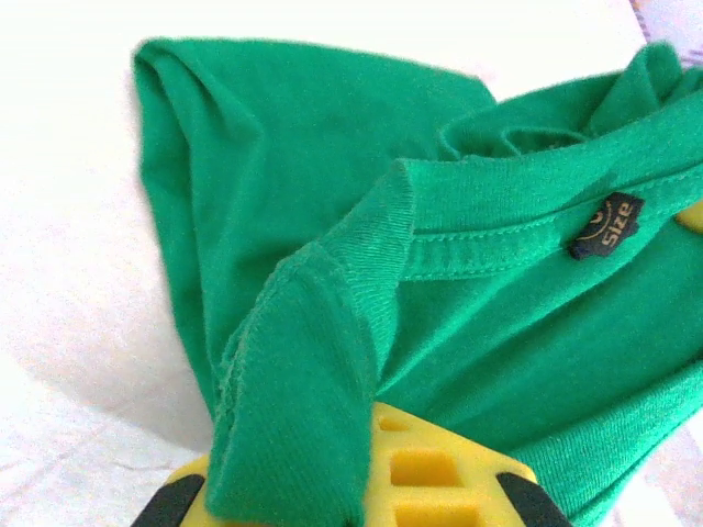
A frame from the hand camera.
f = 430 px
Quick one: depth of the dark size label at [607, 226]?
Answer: 10.8 centimeters.
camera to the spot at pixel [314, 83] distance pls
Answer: 21.0 centimeters.
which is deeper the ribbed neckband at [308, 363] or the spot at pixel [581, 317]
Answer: The spot at pixel [581, 317].
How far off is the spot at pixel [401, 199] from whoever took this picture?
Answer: 8.5 centimeters.
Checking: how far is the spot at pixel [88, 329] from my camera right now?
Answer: 14.1 centimeters.
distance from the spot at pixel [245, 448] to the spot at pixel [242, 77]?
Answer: 17.6 centimeters.
